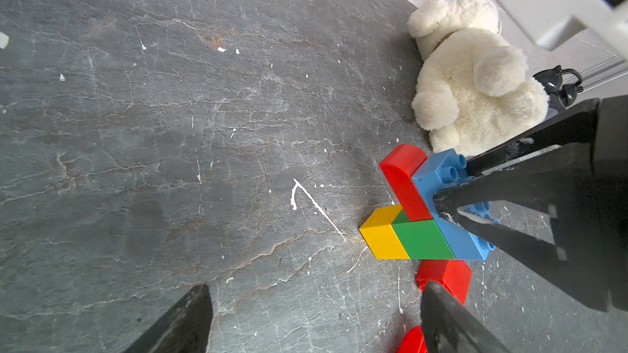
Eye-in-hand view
Operator: Which way should the green brick located at column 422, row 240 be pushed to move it toward the nearest side edge of the photo, left or right?
Robot: Right
Operator: What sign is the green brick located at column 422, row 240's horizontal offset from centre if leftward counts as positive, negative or positive?
Robot: Negative
